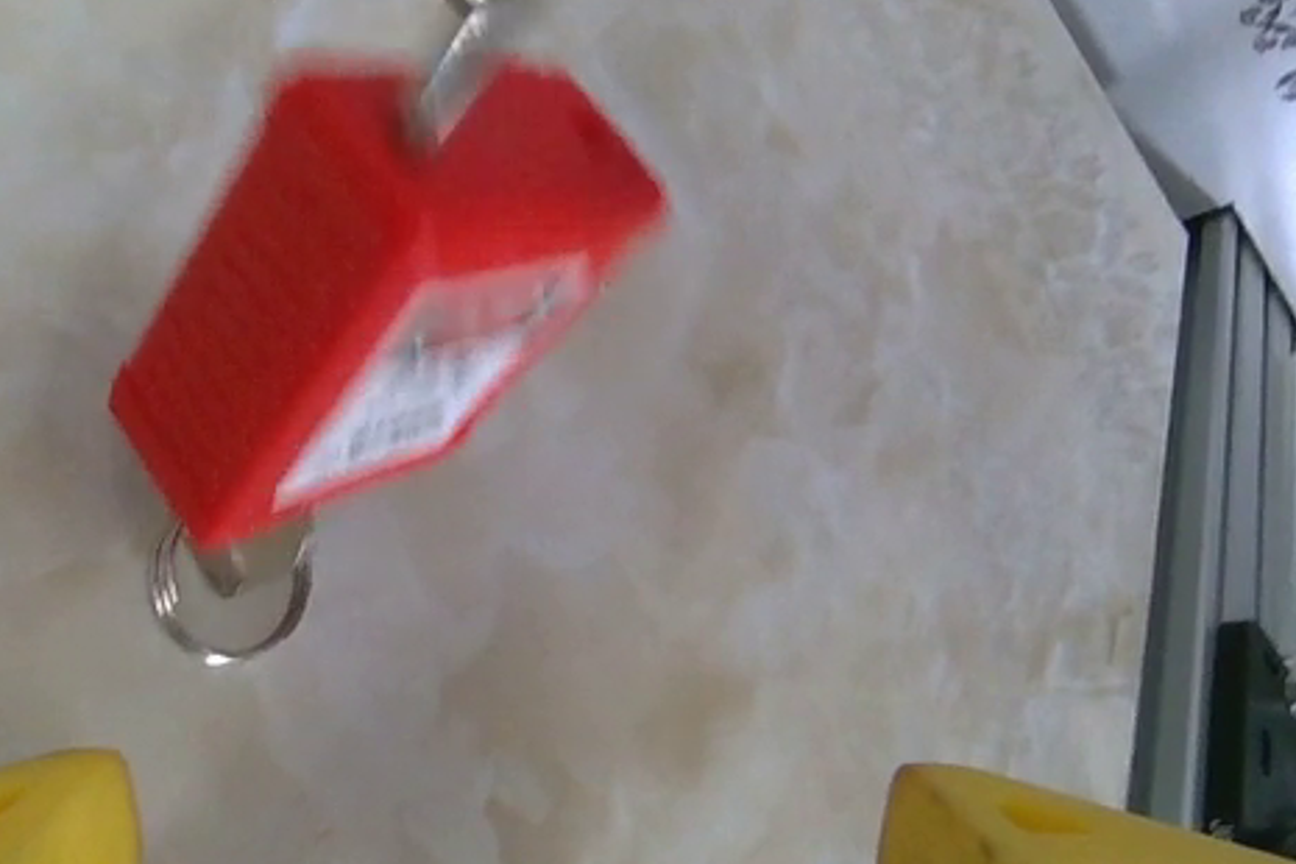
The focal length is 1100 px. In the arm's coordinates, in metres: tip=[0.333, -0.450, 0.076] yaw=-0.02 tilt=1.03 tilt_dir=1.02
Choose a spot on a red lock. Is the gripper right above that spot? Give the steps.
Red lock: pixel (374, 280)
Going straight down, the gripper lands at: (217, 821)
Error right in the picture ≈ -0.025 m (measured in the arm's xy plane; from this camera angle, the point appears right of the landing spot)
Error up in the picture ≈ 0.039 m
Picture right, in the arm's axes = (cos(yaw), sin(yaw)) = (cos(-0.02), sin(-0.02)) = (1.000, -0.020)
Picture up, in the arm's axes = (-sin(yaw), cos(yaw)) = (0.020, 1.000)
Move = error right · picture right + error up · picture up = -0.025 · (1.000, -0.020) + 0.039 · (0.020, 1.000) = (-0.024, 0.040) m
New position = tip + move = (0.333, -0.450) + (-0.024, 0.040) = (0.309, -0.410) m
Distance to move = √((-0.024)² + 0.040²) = 0.047 m
Lined up (within 0.02 m)? 0.047 ≥ 0.02, so no
